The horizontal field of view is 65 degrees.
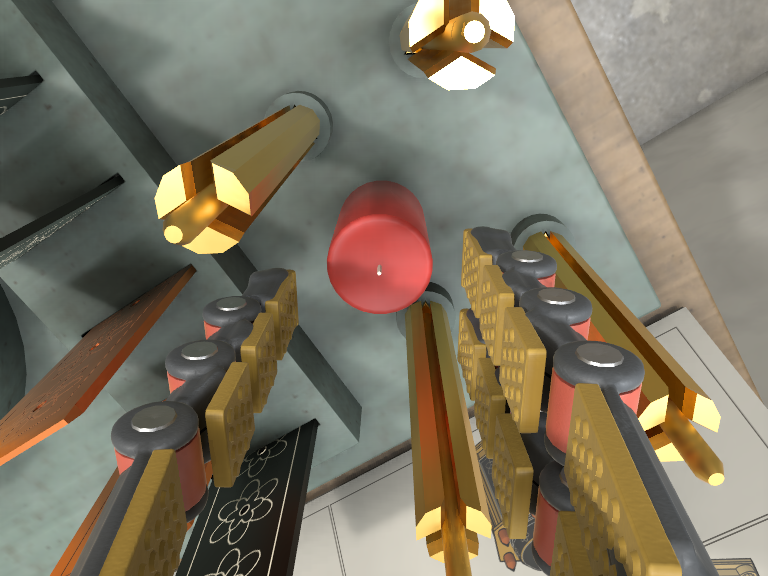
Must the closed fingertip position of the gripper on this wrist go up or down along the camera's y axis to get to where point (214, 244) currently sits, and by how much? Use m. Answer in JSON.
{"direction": "up", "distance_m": 0.019}

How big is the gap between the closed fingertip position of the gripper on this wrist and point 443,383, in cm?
4.6

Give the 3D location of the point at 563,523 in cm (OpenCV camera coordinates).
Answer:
(3.1, 4.1, 10.4)

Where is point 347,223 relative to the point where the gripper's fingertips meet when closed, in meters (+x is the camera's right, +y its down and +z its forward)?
(-0.011, -0.033, 0.041)

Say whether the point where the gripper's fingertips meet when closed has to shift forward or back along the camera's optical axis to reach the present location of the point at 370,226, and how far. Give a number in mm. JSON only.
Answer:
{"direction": "forward", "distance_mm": 39}

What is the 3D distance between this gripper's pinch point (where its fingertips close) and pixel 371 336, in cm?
12.2

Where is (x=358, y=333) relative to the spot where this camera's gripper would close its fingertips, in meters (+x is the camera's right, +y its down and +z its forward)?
(-0.010, 0.012, 0.121)

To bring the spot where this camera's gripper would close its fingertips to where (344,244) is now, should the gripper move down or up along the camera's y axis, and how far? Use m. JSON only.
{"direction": "up", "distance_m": 0.025}

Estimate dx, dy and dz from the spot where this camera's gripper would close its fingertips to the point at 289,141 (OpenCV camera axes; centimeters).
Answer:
(-2.6, -5.3, 0.7)

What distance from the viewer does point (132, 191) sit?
0.768 feet

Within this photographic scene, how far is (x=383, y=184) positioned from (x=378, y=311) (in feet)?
0.202

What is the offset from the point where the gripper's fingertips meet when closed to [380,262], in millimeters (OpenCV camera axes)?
(1, -19, 45)

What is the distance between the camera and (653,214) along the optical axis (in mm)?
278

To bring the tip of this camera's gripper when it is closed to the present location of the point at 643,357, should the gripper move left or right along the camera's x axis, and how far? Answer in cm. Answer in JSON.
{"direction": "right", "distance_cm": 6.8}

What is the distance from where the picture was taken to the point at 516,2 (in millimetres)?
246

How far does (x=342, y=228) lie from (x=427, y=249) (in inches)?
1.20

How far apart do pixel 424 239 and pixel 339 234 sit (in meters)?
0.030

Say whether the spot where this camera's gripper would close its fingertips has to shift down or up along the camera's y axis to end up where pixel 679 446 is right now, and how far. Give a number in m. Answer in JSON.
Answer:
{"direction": "down", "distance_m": 0.025}

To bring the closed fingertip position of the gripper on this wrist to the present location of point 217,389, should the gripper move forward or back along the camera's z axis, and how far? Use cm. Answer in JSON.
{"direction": "back", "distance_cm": 4.9}

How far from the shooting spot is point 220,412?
0.113 metres
